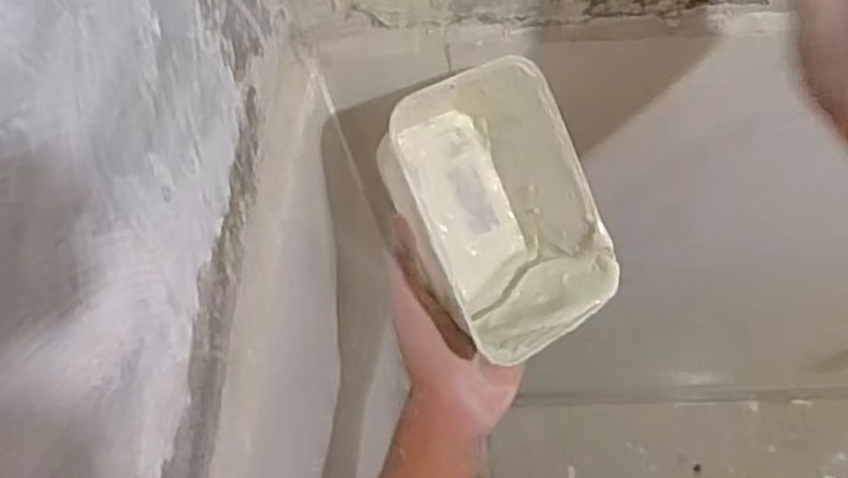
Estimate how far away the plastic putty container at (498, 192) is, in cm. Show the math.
Endpoints: (438, 81), (545, 350)
Real size ≈ 19.3 cm
Size in the image = sqrt((545 - 438)^2 + (350 - 81)^2) = 289 px
Focal length ≈ 750 px
Depth = focal length * real size / size in the image = 750 * 19.3 / 289 = 50.1 cm
